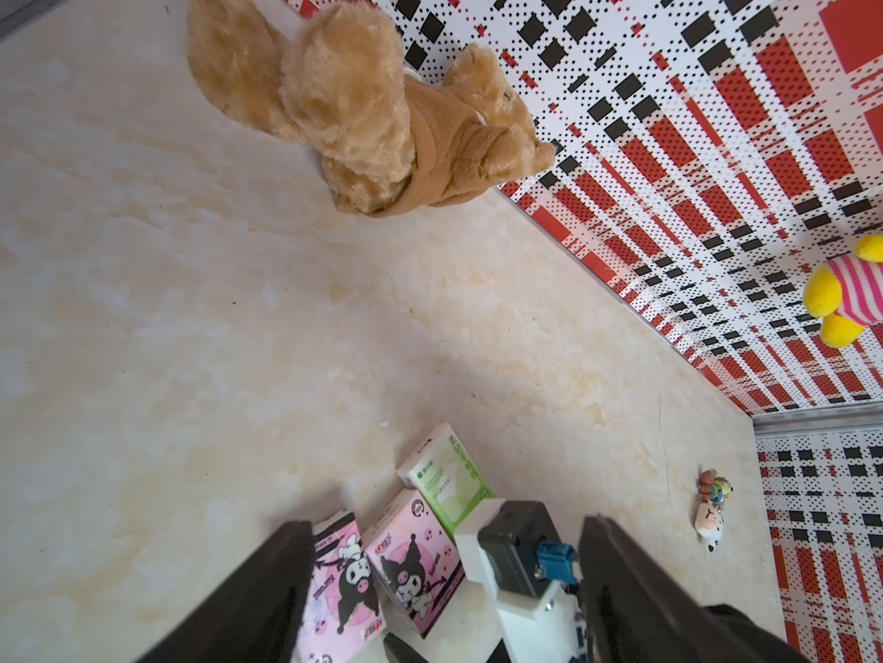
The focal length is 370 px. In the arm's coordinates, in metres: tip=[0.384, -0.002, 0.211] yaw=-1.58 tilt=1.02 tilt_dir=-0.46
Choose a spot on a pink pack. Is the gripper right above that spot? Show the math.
Pink pack: pixel (413, 553)
Where the gripper would land: (268, 515)
Error right in the image ≈ 0.096 m
Error up in the image ≈ -0.025 m
Image right, in the arm's axes = (cos(yaw), sin(yaw)) = (cos(-1.58), sin(-1.58)) = (-0.009, -1.000)
Image up, in the arm's axes = (-sin(yaw), cos(yaw)) = (1.000, -0.009)
Move = error right · image right + error up · image up = 0.096 · (-0.009, -1.000) + (-0.025) · (1.000, -0.009) = (-0.026, -0.096) m
Goal = tip + move = (0.384, -0.002) + (-0.026, -0.096) = (0.358, -0.098) m
Length of the move = √((-0.026)² + (-0.096)²) = 0.099 m
Lined up (within 0.02 m)? 0.099 ≥ 0.02, so no
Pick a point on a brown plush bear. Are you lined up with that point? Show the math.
Brown plush bear: pixel (413, 143)
Where the gripper would land: (268, 515)
Error right in the image ≈ 0.037 m
Error up in the image ≈ 0.233 m
Image right, in the arm's axes = (cos(yaw), sin(yaw)) = (cos(-1.58), sin(-1.58)) = (-0.009, -1.000)
Image up, in the arm's axes = (-sin(yaw), cos(yaw)) = (1.000, -0.009)
Move = error right · image right + error up · image up = 0.037 · (-0.009, -1.000) + 0.233 · (1.000, -0.009) = (0.233, -0.039) m
Goal = tip + move = (0.384, -0.002) + (0.233, -0.039) = (0.617, -0.041) m
Length of the move = √(0.233² + (-0.039)²) = 0.236 m
Lined up (within 0.02 m)? 0.236 ≥ 0.02, so no
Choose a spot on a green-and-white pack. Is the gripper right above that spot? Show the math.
Green-and-white pack: pixel (438, 471)
Where the gripper would land: (268, 515)
Error right in the image ≈ 0.116 m
Error up in the image ≈ 0.028 m
Image right, in the arm's axes = (cos(yaw), sin(yaw)) = (cos(-1.58), sin(-1.58)) = (-0.009, -1.000)
Image up, in the arm's axes = (-sin(yaw), cos(yaw)) = (1.000, -0.009)
Move = error right · image right + error up · image up = 0.116 · (-0.009, -1.000) + 0.028 · (1.000, -0.009) = (0.027, -0.116) m
Goal = tip + move = (0.384, -0.002) + (0.027, -0.116) = (0.411, -0.118) m
Length of the move = √(0.027² + (-0.116)²) = 0.119 m
Lined up (within 0.02 m)? 0.119 ≥ 0.02, so no
